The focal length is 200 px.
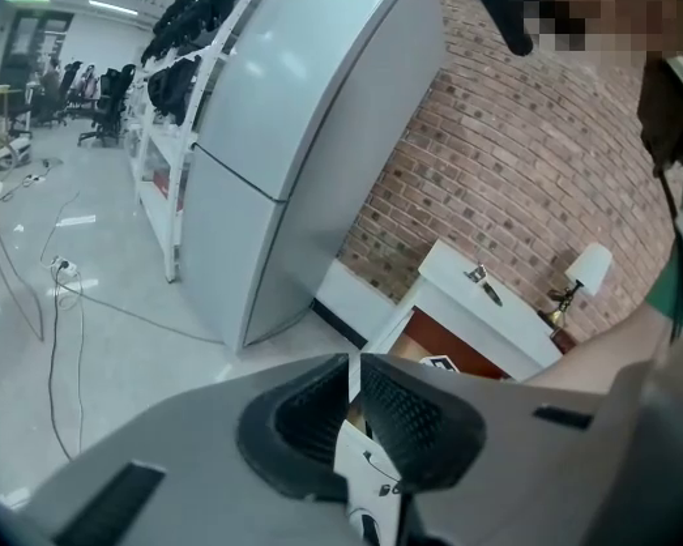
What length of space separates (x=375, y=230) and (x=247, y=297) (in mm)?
648

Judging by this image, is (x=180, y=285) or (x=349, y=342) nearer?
(x=180, y=285)

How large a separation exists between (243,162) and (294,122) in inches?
7.09

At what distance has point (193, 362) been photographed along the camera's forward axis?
0.645 metres

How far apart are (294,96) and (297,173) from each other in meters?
0.175

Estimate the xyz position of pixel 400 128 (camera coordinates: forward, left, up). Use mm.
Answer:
(650, -234, 579)

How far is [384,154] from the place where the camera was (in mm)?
700

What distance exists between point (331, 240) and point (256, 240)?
0.393 metres

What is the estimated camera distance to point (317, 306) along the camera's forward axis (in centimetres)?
119.7

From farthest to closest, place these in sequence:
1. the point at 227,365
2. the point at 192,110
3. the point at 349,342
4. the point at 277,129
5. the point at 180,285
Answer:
the point at 349,342, the point at 180,285, the point at 227,365, the point at 192,110, the point at 277,129

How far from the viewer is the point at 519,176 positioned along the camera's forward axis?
0.573m

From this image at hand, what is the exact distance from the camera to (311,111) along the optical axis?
318mm

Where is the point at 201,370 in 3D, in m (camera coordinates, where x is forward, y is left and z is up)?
(0.642, 0.535, -0.382)

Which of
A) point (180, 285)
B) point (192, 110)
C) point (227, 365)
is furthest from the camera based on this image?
point (180, 285)

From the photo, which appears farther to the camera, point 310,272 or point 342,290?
point 342,290

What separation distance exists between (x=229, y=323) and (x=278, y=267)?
30.3 cm

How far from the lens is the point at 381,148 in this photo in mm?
649

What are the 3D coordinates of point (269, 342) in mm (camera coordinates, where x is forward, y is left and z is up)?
(895, 340, -335)

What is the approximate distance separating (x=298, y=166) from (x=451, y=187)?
0.666m

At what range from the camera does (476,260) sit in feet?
2.477

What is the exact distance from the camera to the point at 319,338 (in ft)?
3.492

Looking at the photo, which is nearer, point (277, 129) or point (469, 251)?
point (277, 129)

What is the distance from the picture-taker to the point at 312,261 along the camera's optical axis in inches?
32.35
